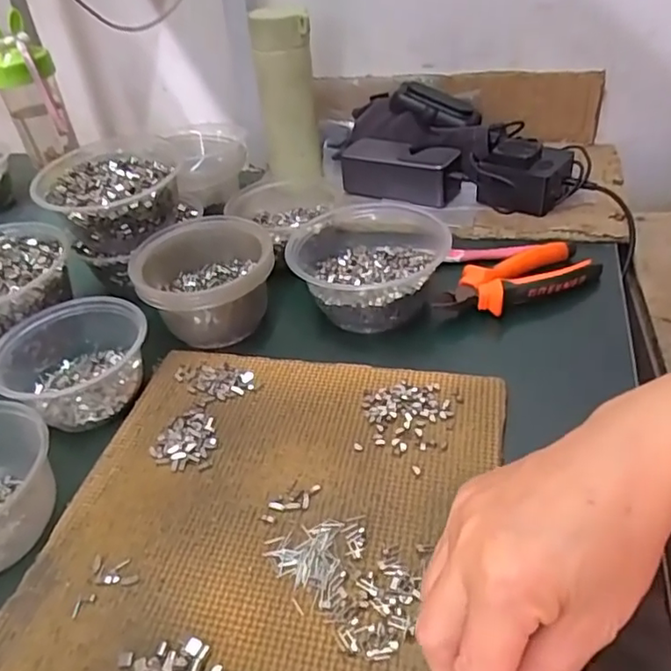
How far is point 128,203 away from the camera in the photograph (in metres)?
0.50

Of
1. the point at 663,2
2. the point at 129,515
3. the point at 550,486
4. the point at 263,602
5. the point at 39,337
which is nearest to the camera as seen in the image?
the point at 550,486

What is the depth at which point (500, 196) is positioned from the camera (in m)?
0.61

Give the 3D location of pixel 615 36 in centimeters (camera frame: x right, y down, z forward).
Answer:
(32.0, -34.3, 68.1)

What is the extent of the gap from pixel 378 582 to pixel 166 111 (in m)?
0.77

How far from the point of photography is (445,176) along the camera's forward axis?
0.62 metres

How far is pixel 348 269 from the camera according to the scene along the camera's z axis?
1.803 feet

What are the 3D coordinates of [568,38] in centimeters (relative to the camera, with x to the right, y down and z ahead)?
(27.2, -34.8, 69.4)

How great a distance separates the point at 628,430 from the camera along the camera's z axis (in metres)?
0.25

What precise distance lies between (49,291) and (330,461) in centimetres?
28.2

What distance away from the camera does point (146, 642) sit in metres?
0.31

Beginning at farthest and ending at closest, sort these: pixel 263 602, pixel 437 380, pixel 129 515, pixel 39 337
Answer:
pixel 39 337 > pixel 437 380 > pixel 129 515 > pixel 263 602

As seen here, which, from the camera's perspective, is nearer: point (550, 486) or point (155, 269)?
point (550, 486)

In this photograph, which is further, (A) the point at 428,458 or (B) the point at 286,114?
(B) the point at 286,114

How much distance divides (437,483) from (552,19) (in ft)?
1.88

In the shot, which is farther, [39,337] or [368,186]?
[368,186]

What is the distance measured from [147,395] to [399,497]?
21.1 centimetres

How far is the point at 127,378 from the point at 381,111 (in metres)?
0.47

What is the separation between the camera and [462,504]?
26.1 cm

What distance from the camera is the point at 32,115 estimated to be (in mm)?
697

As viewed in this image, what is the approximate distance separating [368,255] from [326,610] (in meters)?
0.33

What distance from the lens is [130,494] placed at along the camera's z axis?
0.39m

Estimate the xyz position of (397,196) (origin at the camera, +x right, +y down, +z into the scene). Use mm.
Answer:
(68, -152, 649)
